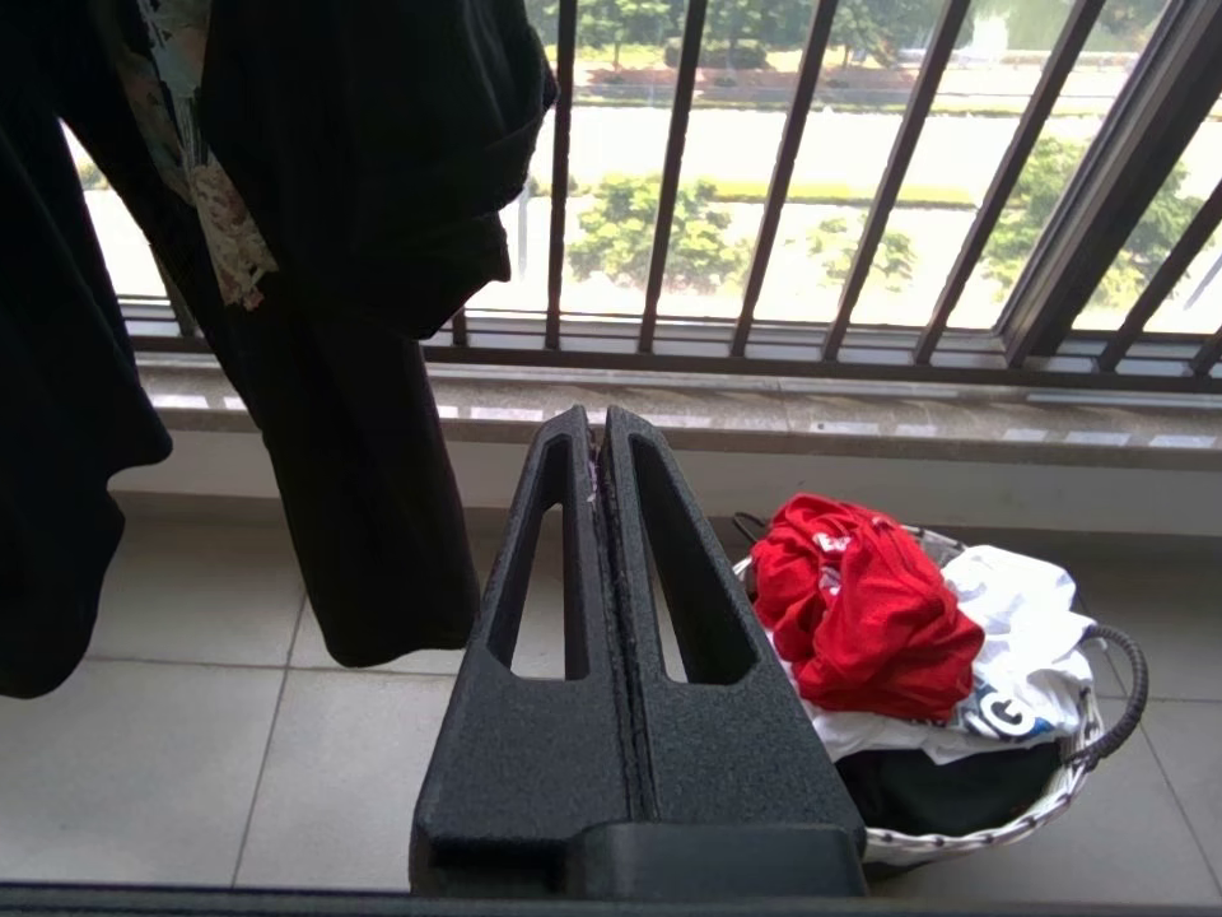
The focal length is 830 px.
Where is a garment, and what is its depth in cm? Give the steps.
Pixel: (873, 638)
Opposite edges: (783, 508), (929, 718)
Apparent size = √((929 - 783)² + (718 - 508)²) = 256 px
True size ≈ 22.4 cm
Depth = focal length × true size / apparent size = 830 × 22.4 / 256 = 72.6 cm
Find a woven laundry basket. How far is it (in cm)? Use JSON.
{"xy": [924, 845], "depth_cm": 64.8}
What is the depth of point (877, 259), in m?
1.198
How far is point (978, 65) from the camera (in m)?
1.001
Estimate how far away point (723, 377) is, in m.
1.253
